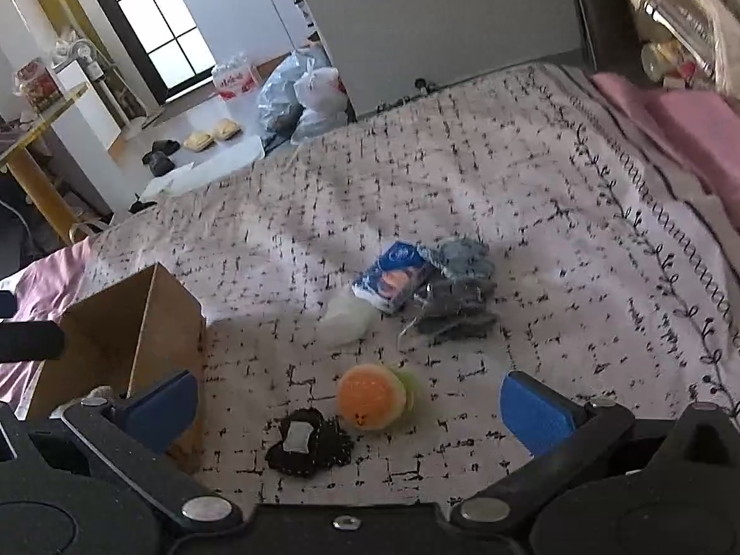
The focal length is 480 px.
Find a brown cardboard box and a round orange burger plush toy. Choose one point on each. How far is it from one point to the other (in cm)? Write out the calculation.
Brown cardboard box: at (163, 332), depth ≈ 41.1 cm
Round orange burger plush toy: at (374, 395), depth ≈ 33.2 cm
Gap in the image plane ≈ 19.1 cm
Depth gap = 41.1 - 33.2 = 7.9 cm
Distance = sqrt(gap in the image plane^2 + depth gap^2) = sqrt(19.1^2 + 7.9^2) = 20.7 cm
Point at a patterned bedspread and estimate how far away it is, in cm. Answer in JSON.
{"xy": [631, 294], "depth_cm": 32.7}
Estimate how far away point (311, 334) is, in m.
0.437
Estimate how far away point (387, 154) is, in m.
0.640
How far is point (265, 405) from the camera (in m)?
0.402
